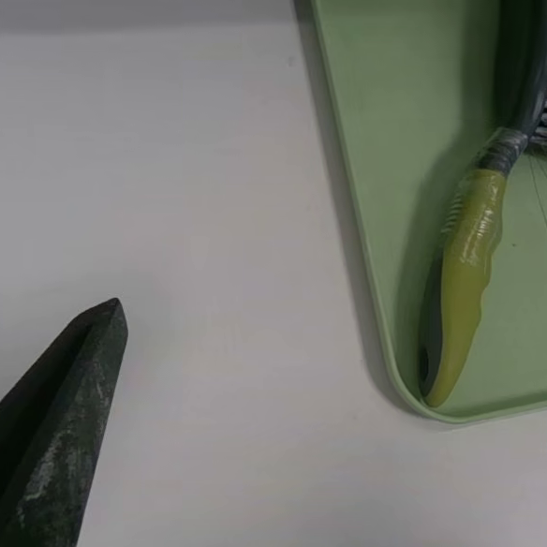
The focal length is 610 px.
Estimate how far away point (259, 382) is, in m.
0.287
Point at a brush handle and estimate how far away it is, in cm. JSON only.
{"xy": [458, 282], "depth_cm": 28.4}
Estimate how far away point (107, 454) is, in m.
0.268
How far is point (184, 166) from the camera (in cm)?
29.7
